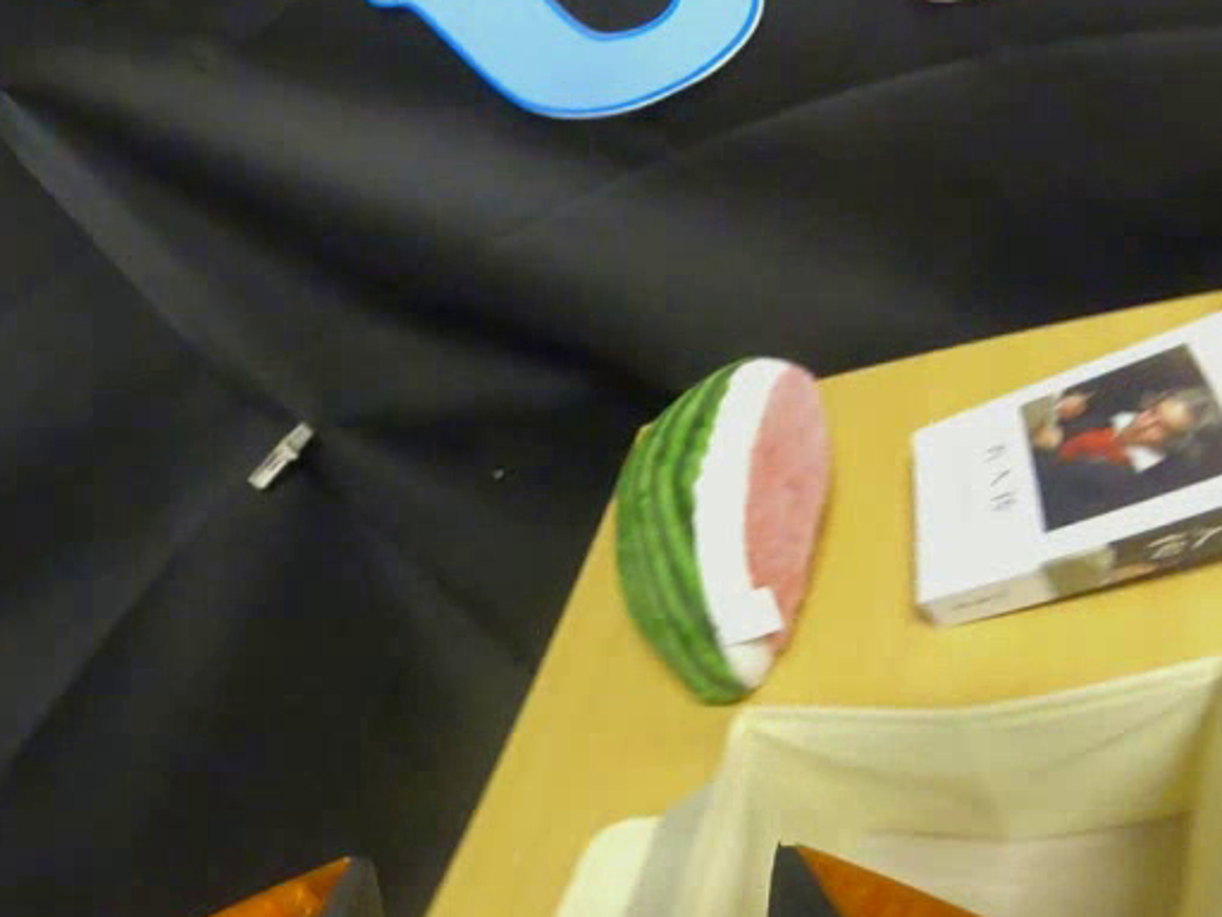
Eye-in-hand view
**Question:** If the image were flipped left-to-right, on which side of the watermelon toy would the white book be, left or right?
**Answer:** left

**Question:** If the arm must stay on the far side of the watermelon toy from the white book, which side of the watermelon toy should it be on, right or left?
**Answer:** left

